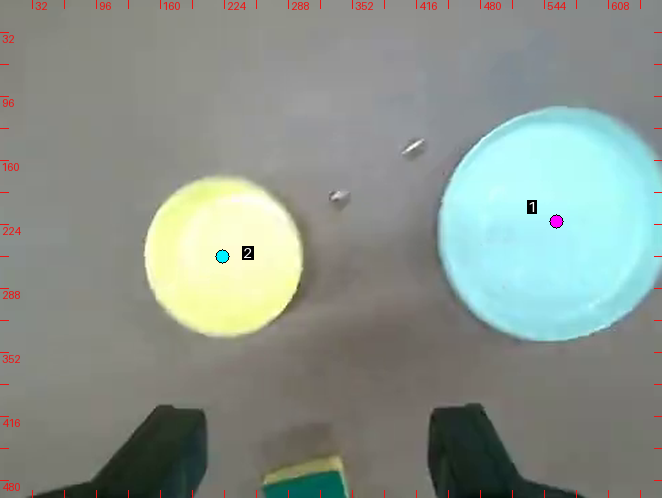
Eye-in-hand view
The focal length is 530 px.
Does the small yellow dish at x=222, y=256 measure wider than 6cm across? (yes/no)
Yes.
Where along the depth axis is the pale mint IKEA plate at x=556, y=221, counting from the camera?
About 42.8cm.
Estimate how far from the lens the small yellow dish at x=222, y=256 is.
About 43.1cm.
